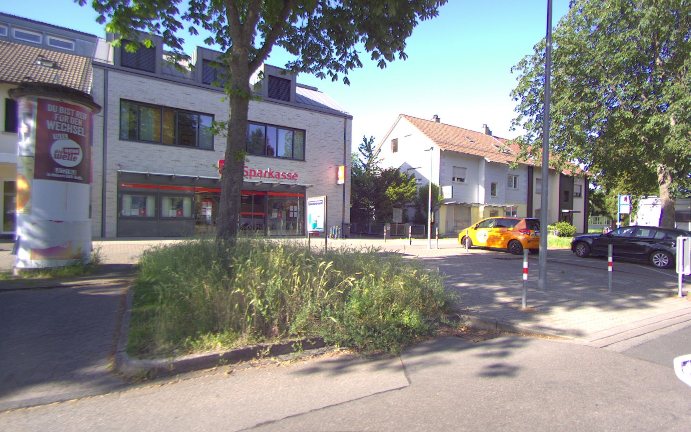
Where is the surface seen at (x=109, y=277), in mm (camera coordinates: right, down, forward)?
(-5110, 1208, 7599)

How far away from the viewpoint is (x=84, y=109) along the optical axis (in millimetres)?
8372

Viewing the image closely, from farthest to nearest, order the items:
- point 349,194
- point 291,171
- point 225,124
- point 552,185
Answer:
point 552,185, point 349,194, point 291,171, point 225,124

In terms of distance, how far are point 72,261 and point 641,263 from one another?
58.3 feet

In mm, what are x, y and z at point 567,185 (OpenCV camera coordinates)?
(22974, -3287, 37055)

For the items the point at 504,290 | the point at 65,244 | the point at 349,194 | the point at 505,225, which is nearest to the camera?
the point at 504,290

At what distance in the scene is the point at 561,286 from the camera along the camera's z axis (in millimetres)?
8151

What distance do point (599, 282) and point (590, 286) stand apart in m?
0.74

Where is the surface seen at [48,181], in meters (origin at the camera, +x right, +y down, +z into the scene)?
(-6.54, -0.77, 7.74)

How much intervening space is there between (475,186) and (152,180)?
24.1m

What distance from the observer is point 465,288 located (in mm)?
7560

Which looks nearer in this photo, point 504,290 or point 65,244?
point 504,290

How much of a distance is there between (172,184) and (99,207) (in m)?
3.14

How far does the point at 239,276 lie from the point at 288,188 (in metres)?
16.3

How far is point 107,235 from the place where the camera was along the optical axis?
15481mm

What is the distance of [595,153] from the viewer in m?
19.8

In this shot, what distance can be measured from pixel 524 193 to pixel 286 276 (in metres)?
34.3

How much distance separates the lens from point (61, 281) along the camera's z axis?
7237 millimetres

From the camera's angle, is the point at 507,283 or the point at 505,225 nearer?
the point at 507,283

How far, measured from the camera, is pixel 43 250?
7.73 meters

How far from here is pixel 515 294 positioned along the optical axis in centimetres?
706

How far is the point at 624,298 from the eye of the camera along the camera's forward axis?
7.12 metres
